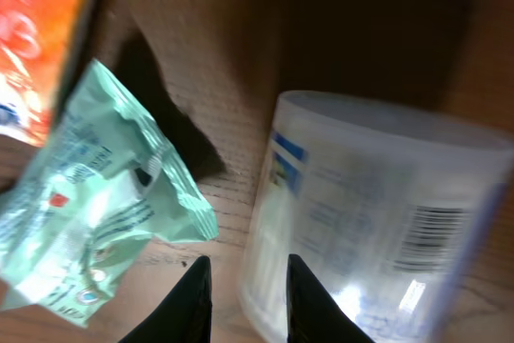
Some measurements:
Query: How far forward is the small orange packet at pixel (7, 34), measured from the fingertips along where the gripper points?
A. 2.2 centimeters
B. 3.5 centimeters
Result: B. 3.5 centimeters
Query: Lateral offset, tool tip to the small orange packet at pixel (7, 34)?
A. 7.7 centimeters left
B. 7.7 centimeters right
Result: A. 7.7 centimeters left
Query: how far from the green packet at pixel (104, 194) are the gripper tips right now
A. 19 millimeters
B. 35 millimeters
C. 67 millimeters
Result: C. 67 millimeters
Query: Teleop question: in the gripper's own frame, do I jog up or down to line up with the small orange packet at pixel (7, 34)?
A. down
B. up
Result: B. up
